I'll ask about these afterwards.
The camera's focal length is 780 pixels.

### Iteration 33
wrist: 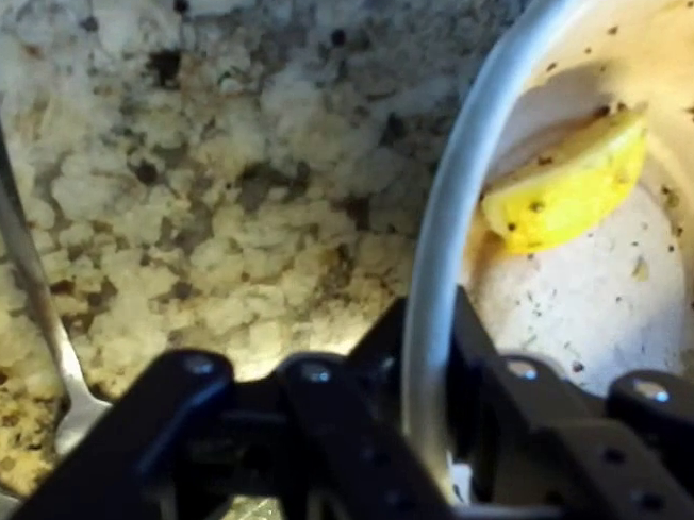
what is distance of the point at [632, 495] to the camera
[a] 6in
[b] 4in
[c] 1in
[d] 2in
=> [b]
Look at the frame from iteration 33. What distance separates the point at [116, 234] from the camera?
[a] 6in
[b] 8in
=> [b]
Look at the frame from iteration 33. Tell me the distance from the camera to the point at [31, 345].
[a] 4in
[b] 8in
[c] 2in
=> [b]

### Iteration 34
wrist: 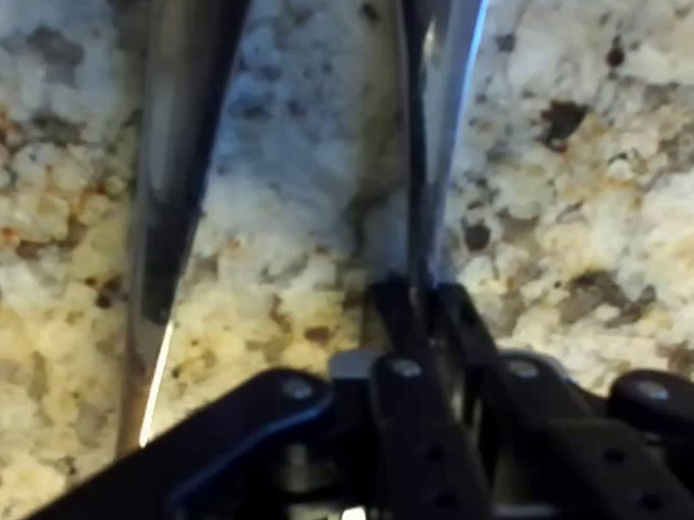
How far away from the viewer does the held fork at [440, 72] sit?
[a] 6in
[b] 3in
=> [a]
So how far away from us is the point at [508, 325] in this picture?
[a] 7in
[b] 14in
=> [a]
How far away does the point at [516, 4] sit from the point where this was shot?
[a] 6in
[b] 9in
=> [a]
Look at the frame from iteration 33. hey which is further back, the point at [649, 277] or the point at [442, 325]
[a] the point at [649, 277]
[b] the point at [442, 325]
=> [a]

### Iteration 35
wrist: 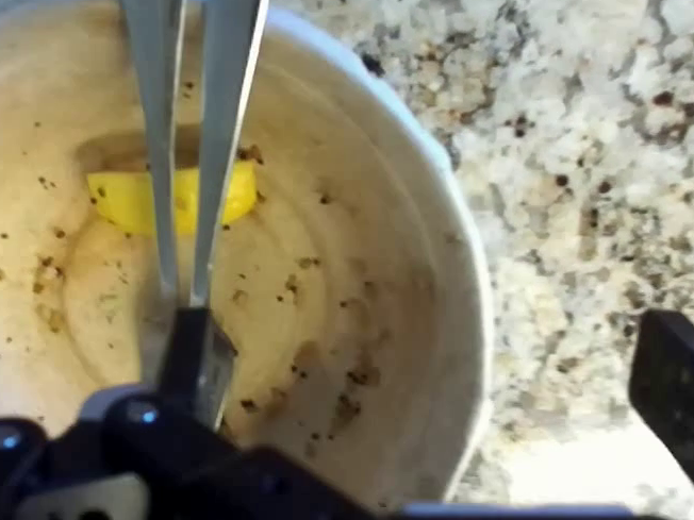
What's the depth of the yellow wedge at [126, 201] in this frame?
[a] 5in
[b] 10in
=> [b]
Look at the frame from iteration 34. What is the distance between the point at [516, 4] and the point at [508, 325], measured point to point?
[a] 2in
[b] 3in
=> [b]
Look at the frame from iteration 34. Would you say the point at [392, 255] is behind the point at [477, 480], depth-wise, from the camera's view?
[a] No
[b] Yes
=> [b]
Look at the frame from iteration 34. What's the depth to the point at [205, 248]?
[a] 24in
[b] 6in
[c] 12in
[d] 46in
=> [b]
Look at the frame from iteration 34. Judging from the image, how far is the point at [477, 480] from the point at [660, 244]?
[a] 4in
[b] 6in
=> [a]
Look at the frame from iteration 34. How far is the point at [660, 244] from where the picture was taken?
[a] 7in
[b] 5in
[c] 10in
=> [a]
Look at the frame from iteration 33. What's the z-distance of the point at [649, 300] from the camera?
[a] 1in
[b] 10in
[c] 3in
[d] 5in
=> [b]
